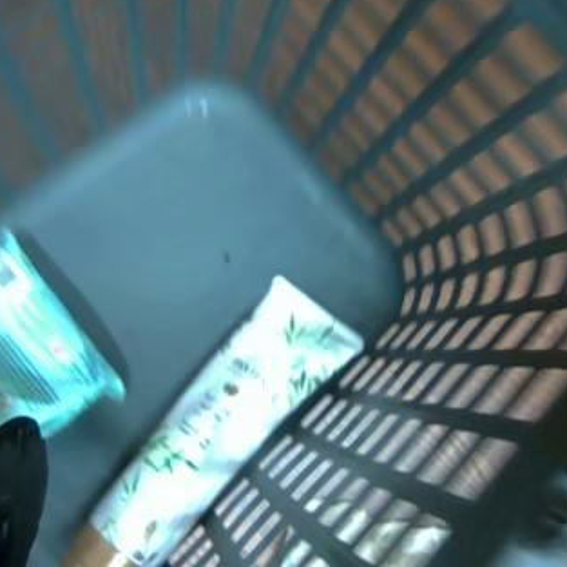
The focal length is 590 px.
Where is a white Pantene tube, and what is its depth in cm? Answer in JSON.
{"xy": [287, 350], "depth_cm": 36.9}
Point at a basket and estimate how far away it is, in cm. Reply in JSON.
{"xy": [403, 111], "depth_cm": 33.0}
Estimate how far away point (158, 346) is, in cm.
38.4
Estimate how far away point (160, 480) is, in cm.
32.5
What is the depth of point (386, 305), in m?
0.42
